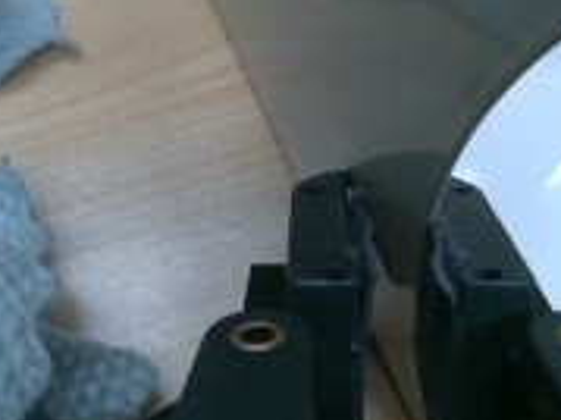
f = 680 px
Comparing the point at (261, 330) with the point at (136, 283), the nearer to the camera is the point at (261, 330).
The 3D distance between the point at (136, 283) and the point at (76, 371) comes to 2.2 cm.
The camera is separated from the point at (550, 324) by 7.1 cm.
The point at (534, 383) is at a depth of 6.6 cm.
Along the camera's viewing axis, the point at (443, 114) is 7.5 cm out.
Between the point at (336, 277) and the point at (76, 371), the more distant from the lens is the point at (76, 371).
